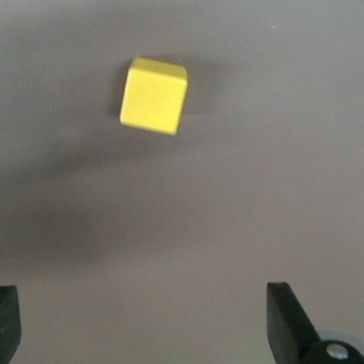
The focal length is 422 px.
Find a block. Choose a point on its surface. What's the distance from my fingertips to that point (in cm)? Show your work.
Where the fingertips would meet: pixel (143, 291), depth: about 16.4 cm
Block: pixel (154, 97), depth: about 36.8 cm
Ahead = object depth - fingertip depth = 36.8 - 16.4 = 20.4 cm
Right of the fingertips: about -0.3 cm
Down from the fingertips: about -9.6 cm
Total distance = sqrt(ahead^2 + right^2 + down^2) = sqrt(20.4^2 + (-0.3)^2 + (-9.6)^2) = 22.5 cm
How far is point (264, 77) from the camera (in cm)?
40.4
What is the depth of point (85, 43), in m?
0.395
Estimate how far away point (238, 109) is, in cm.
41.6
